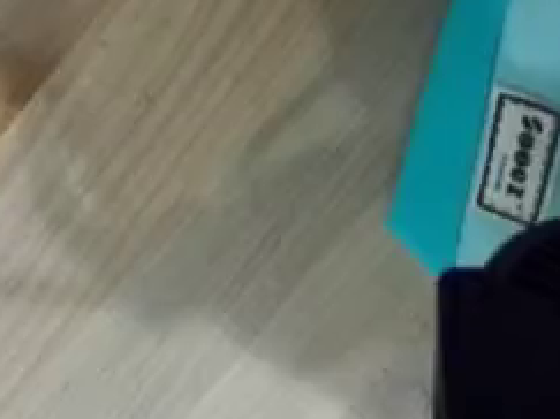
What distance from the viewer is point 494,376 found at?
0.14m

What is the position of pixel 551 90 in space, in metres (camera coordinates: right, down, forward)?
(0.064, -0.028, 0.192)

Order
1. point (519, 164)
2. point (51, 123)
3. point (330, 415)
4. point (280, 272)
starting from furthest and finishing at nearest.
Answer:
point (330, 415), point (280, 272), point (51, 123), point (519, 164)

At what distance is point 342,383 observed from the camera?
27.8 centimetres

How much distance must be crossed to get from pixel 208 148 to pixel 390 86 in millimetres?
53

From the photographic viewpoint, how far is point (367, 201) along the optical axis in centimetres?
24.8

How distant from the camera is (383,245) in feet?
0.84

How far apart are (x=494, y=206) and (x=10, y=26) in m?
0.12

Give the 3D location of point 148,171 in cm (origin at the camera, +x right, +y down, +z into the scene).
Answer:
(-3.4, -1.0, 22.9)

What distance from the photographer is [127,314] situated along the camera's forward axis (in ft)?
0.81

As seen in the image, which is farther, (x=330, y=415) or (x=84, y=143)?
(x=330, y=415)

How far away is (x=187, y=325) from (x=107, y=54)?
0.274 ft

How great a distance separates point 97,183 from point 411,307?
10.6cm

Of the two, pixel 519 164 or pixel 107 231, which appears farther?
pixel 107 231

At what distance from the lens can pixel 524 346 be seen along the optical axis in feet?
0.47

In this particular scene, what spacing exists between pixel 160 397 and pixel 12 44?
11.3 centimetres

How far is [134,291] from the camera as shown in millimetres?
245

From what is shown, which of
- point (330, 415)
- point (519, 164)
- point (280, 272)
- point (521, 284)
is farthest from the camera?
point (330, 415)

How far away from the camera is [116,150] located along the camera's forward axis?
0.23 meters

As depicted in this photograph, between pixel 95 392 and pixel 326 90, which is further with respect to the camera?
pixel 95 392

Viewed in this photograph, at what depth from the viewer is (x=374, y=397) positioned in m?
0.28

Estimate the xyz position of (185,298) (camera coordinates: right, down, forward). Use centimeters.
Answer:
(-2.6, 2.5, 25.0)

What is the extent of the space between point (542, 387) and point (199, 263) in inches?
5.16
